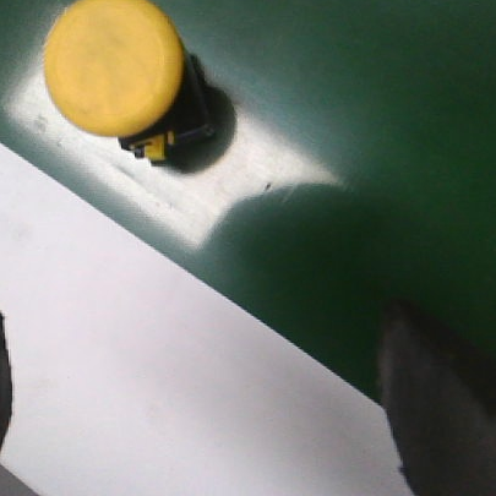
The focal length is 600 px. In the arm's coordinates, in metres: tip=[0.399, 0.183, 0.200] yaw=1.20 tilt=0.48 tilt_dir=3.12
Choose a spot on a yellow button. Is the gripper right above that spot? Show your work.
Yellow button: pixel (114, 52)
Spot straight below the gripper: (256, 299)
Error right in the picture ≈ -0.029 m
Error up in the picture ≈ 0.072 m
Picture right, in the arm's axes = (cos(yaw), sin(yaw)) = (cos(1.20), sin(1.20)) = (0.362, 0.932)
Picture up, in the arm's axes = (-sin(yaw), cos(yaw)) = (-0.932, 0.362)
Move = error right * picture right + error up * picture up = -0.029 * (0.362, 0.932) + 0.072 * (-0.932, 0.362) = (-0.078, -0.001) m
New position = tip + move = (0.399, 0.183) + (-0.078, -0.001) = (0.321, 0.182) m
Length of the move = sqrt((-0.078)^2 + (-0.001)^2) = 0.078 m
Lined up (within 0.02 m)? 0.078 >= 0.02, so no
